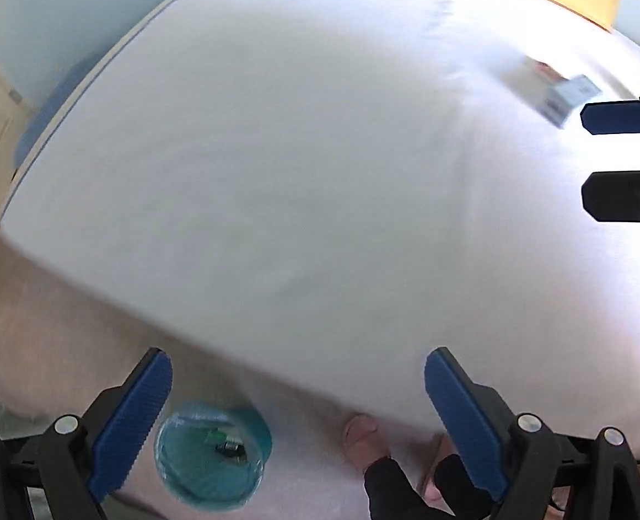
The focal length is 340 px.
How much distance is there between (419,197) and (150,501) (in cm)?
99.3

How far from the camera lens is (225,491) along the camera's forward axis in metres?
0.558

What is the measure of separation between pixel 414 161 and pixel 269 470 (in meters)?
0.793

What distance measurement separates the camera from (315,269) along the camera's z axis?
0.601 feet

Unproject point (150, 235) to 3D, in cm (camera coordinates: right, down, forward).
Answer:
(-10.6, -1.6, 19.6)

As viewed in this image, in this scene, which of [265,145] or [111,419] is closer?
[111,419]

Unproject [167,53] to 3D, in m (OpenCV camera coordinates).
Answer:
(-0.147, -0.206, 0.268)

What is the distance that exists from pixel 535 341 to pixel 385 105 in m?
0.183

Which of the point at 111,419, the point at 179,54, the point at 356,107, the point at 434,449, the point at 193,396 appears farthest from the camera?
the point at 193,396

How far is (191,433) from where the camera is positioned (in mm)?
647

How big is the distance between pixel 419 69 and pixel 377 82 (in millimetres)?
41

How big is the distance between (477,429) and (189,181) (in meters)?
0.208

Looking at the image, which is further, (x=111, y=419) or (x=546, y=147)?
(x=546, y=147)

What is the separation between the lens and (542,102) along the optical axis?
22.3cm

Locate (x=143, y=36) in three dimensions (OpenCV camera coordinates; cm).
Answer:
(-19.8, -25.9, 28.9)

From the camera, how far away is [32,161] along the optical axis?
22.1 centimetres

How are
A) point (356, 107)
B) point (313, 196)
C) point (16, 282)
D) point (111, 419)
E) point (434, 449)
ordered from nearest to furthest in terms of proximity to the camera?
point (111, 419) < point (313, 196) < point (356, 107) < point (434, 449) < point (16, 282)

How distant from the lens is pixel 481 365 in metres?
0.161

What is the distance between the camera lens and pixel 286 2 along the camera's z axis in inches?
11.29

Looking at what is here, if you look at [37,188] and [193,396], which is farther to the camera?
[193,396]

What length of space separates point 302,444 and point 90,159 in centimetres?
75.4

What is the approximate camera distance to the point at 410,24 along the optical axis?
26.1 cm

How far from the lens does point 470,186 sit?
7.74 inches
